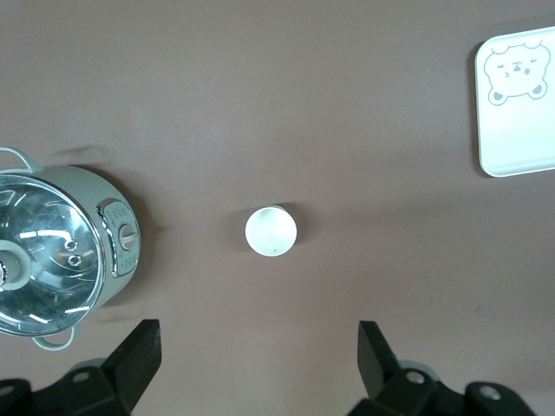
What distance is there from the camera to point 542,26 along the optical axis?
1.719 feet

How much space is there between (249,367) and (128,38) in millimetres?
618

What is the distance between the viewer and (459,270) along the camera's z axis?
0.60m

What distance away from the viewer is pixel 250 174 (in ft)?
1.90

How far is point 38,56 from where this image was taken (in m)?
0.55

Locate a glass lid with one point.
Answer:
(56,252)

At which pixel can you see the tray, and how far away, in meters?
(517, 104), 0.542 meters

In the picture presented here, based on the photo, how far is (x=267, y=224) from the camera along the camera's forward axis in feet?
1.70

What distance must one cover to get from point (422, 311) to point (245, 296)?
0.33 m

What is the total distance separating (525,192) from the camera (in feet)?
1.87

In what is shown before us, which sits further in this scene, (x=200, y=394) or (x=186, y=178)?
(x=200, y=394)

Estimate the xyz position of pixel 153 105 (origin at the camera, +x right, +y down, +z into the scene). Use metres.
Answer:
(-0.212, -0.179, 0.562)

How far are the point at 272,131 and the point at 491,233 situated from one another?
42.0 centimetres

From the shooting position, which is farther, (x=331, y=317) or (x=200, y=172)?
(x=331, y=317)

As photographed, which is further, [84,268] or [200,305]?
[200,305]

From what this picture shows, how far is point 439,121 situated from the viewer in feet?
1.82

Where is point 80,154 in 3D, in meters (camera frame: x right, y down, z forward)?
(-0.347, -0.099, 0.579)

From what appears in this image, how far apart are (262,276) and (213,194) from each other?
0.17m

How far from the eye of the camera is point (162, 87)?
0.56 metres
